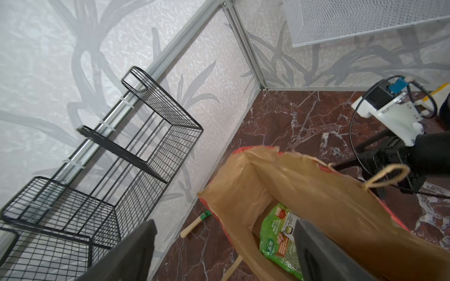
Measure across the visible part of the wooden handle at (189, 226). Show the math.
Physical span ≈ 8.9 cm
Edges: (180, 236), (200, 217)
Span in pixels = √((200 - 180)² + (236 - 217)²) = 28 px
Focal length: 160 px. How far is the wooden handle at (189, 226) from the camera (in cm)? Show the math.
Depth = focal length × physical span / span in pixels = 160 × 8.9 / 28 = 50.9 cm
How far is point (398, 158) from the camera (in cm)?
21.4
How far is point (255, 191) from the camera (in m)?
0.387
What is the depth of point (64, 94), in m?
0.344
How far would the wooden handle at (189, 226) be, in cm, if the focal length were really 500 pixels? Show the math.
Depth = focal length × physical span / span in pixels = 500 × 8.9 / 28 = 158.9 cm
